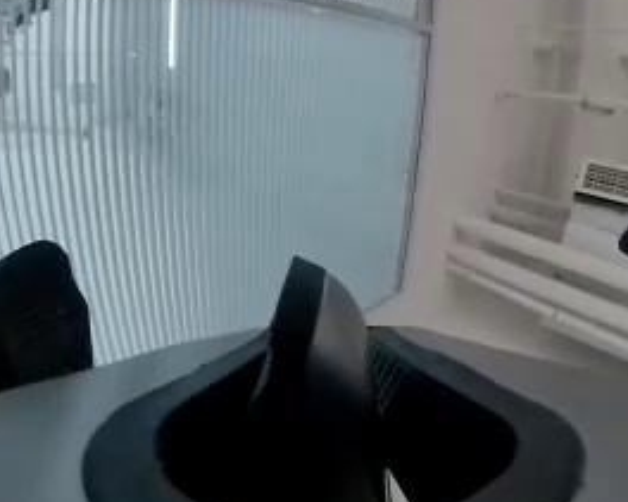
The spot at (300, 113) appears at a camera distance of 93.7 centimeters.
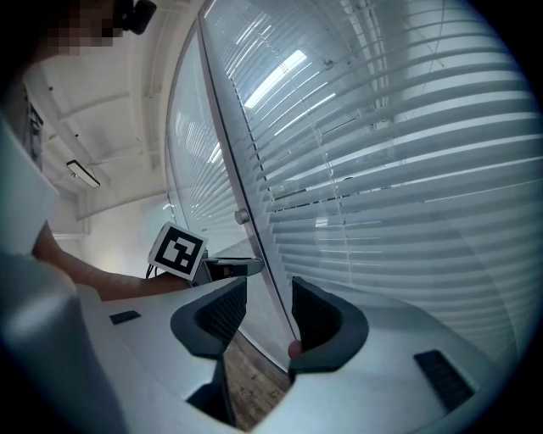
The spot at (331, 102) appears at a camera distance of 11.8 centimeters.
